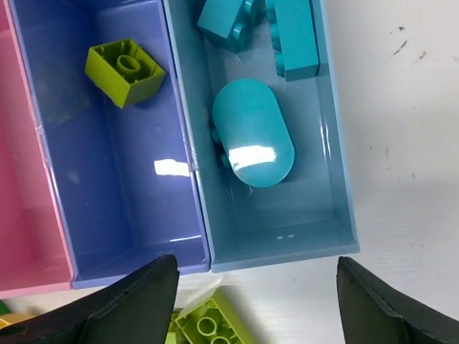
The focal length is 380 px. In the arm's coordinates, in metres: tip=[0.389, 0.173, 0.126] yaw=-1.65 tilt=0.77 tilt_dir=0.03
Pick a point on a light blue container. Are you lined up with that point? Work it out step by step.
Light blue container: at (298, 219)
Going straight down, the gripper lands at: (269, 243)
Offset right in the image ~ 0.013 m
Offset up in the image ~ 0.007 m
Image right, in the arm's axes = (cos(yaw), sin(yaw)) = (cos(-1.65), sin(-1.65)) = (-0.079, -0.997)
Image up, in the arm's axes = (-sin(yaw), cos(yaw)) = (0.997, -0.079)
Move = offset right * image right + offset up * image up = 0.013 * (-0.079, -0.997) + 0.007 * (0.997, -0.079) = (0.006, -0.014) m
Goal = tip + move = (0.389, 0.173) + (0.006, -0.014) = (0.395, 0.159) m
Distance to move = sqrt(0.006**2 + (-0.014)**2) = 0.015 m
Lined up (within 0.02 m)? 0.015 < 0.02, so yes
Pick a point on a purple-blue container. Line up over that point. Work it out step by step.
Purple-blue container: at (124, 182)
Going straight down, the gripper lands at: (269, 243)
Offset right in the image ~ -0.105 m
Offset up in the image ~ 0.031 m
Image right, in the arm's axes = (cos(yaw), sin(yaw)) = (cos(-1.65), sin(-1.65)) = (-0.079, -0.997)
Image up, in the arm's axes = (-sin(yaw), cos(yaw)) = (0.997, -0.079)
Move = offset right * image right + offset up * image up = -0.105 * (-0.079, -0.997) + 0.031 * (0.997, -0.079) = (0.039, 0.102) m
Goal = tip + move = (0.389, 0.173) + (0.039, 0.102) = (0.428, 0.275) m
Distance to move = sqrt(0.039**2 + 0.102**2) = 0.109 m
Already lined up (within 0.02 m)? 0.109 >= 0.02, so no
